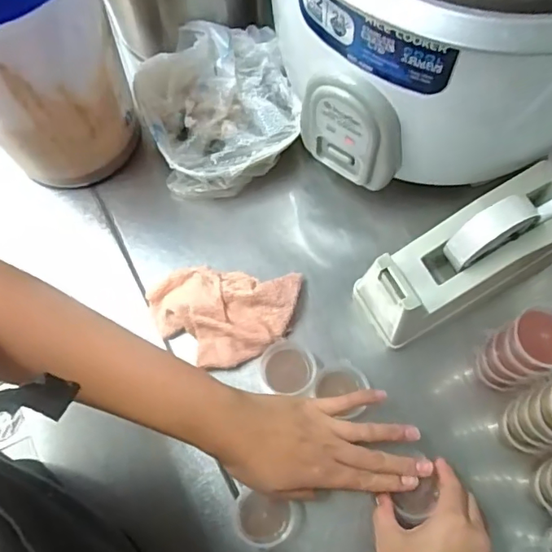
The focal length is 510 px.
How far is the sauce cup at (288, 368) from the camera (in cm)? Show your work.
Edge pixels: (260, 368), (316, 368)
Actual span ≈ 5.3 cm
Span in pixels = 316 - 260 = 56 px
Depth = focal length * actual span / span in pixels = 510 * 5.3 / 56 = 48.3 cm
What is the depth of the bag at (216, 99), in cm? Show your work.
Edge pixels: (216, 23), (216, 198)
Actual span ≈ 18.3 cm
Span in pixels = 198 - 23 = 175 px
Depth = focal length * actual span / span in pixels = 510 * 18.3 / 175 = 53.3 cm
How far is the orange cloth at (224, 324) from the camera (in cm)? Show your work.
Edge pixels: (147, 300), (295, 308)
Actual span ≈ 14.3 cm
Span in pixels = sqrt((295 - 147)^2 + (308 - 300)^2) = 148 px
Depth = focal length * actual span / span in pixels = 510 * 14.3 / 148 = 49.3 cm
